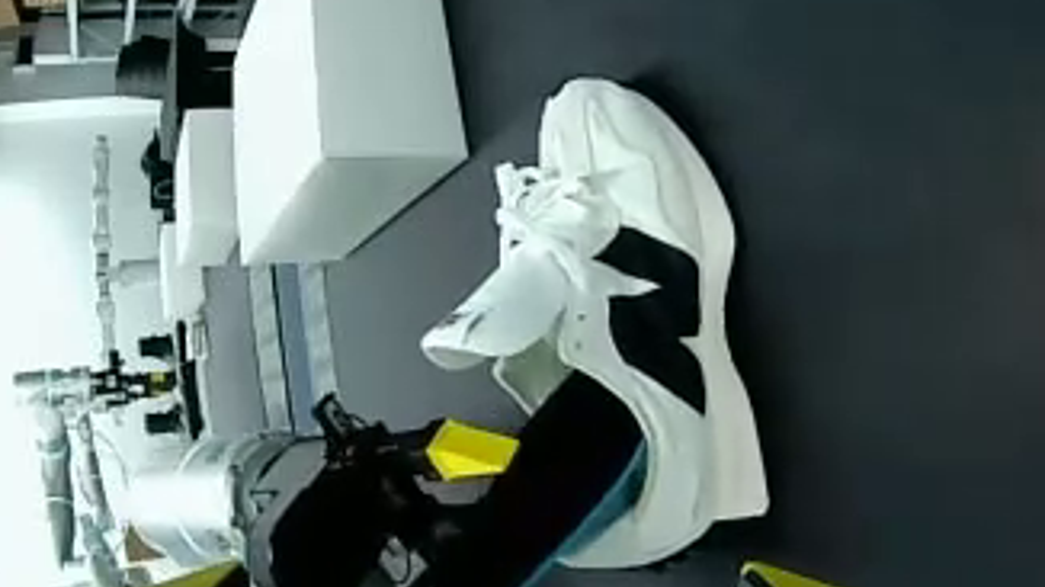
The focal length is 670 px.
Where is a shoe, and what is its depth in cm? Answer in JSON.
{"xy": [617, 232], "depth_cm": 35.8}
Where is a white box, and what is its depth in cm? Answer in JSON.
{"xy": [344, 78], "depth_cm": 53.9}
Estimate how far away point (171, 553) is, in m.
0.48
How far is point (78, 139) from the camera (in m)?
4.15
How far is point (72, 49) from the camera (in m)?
3.90
